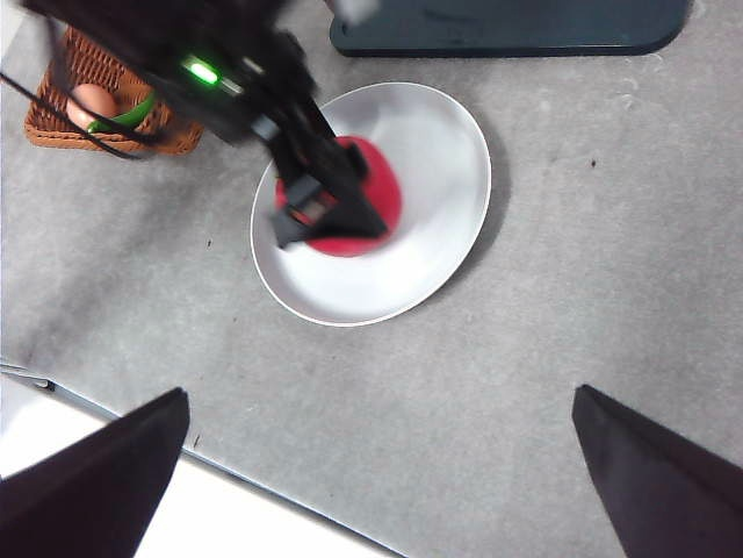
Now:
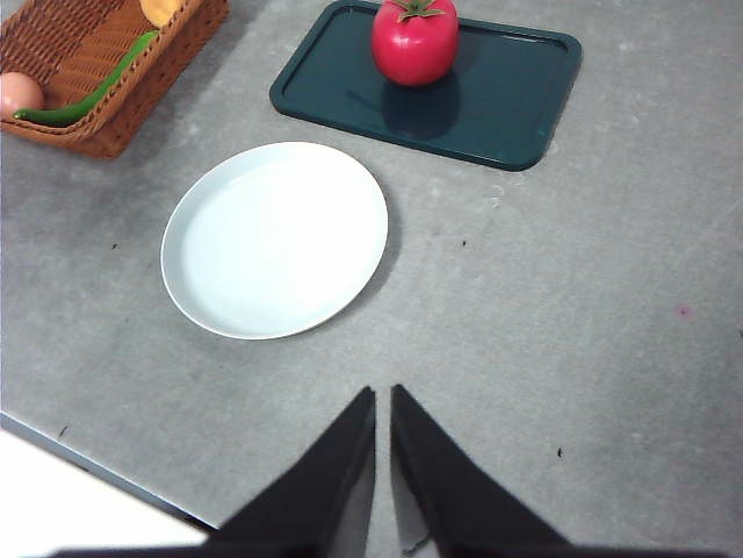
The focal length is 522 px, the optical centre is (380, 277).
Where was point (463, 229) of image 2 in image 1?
[590, 146]
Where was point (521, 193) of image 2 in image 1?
[663, 81]
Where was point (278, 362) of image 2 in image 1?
[391, 344]
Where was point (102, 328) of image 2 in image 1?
[213, 331]
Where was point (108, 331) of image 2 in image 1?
[219, 334]
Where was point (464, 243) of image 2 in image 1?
[594, 163]
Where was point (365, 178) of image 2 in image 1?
[453, 110]
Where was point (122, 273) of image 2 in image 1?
[221, 271]
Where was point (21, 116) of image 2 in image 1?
[95, 129]
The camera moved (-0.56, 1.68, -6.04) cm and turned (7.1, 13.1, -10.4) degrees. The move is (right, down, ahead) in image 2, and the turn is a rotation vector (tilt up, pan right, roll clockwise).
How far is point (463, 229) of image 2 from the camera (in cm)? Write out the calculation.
Match in image 1: (590, 146)
Lens distortion: small
Corrected for the turn = (590, 146) rotated by (-7.1, -13.1, 10.4) degrees = (471, 245)
Shift in y = 245 - 229 = 16 px
Pixels from centre = 245 - 277 = -32 px
Depth = (focal length * move down - pixels from centre * move ahead) / shift = (522 * 1.68 - (-32) * (-6.04)) / 16 = (876.96 - 193.28) / 16 = 683.68 / 16 = 42.7 cm
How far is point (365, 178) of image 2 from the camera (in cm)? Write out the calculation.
Match in image 1: (453, 110)
Lens distortion: small
Corrected for the turn = (453, 110) rotated by (-7.1, -13.1, 10.4) degrees = (355, 185)
Shift in x = 355 - 365 = -10 px
Pixels from centre = 355 - 380 = -25 px
Depth = (focal length * move right - pixels from centre * move ahead) / shift = (522 * (-0.56) - (-25) * (-6.04)) / (-10) = (-292.32 - 151) / (-10) = -443.32 / (-10) = 44.3 cm
